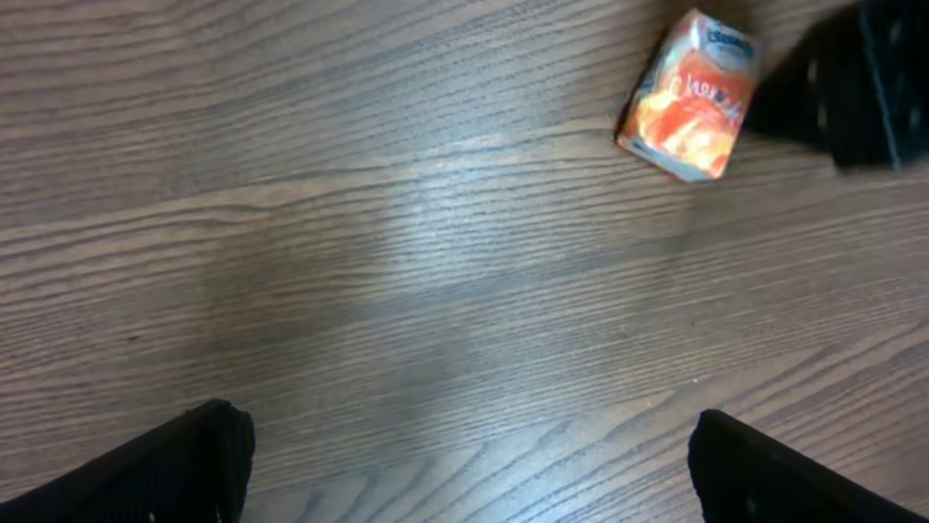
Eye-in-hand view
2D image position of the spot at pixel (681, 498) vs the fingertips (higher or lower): lower
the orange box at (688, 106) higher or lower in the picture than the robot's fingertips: higher
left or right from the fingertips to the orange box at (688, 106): right
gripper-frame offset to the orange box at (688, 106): right by 11.4 cm, up by 3.8 cm, forward by 18.0 cm
